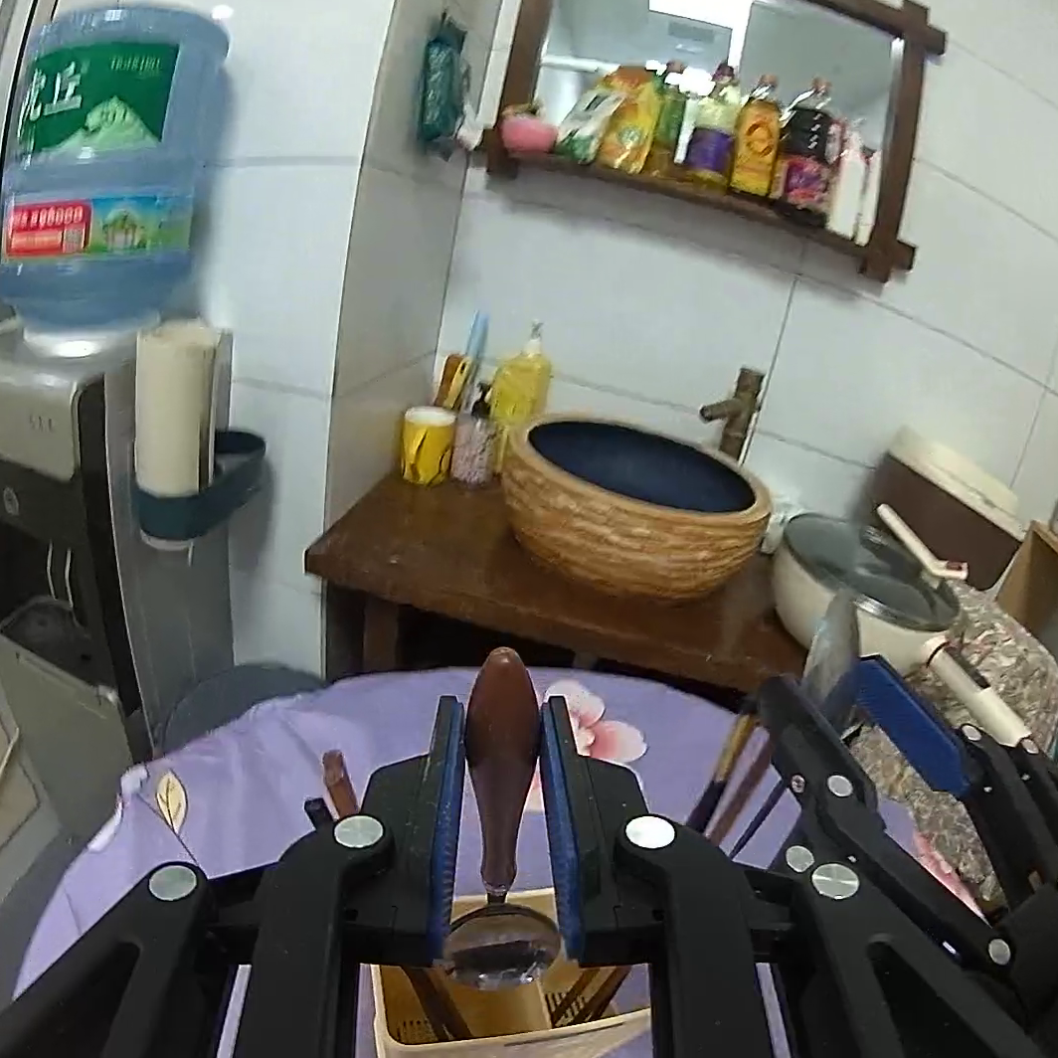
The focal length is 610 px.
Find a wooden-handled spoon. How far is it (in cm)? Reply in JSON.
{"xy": [500, 761], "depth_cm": 11.4}
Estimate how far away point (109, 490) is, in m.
0.564
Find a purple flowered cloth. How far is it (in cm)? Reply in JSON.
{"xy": [242, 791], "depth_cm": 41.6}
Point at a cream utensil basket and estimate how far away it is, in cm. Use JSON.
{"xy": [500, 1044], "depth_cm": 18.1}
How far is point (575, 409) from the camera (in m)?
1.072
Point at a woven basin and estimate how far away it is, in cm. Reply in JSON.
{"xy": [634, 507], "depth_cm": 68.3}
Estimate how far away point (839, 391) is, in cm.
94.6
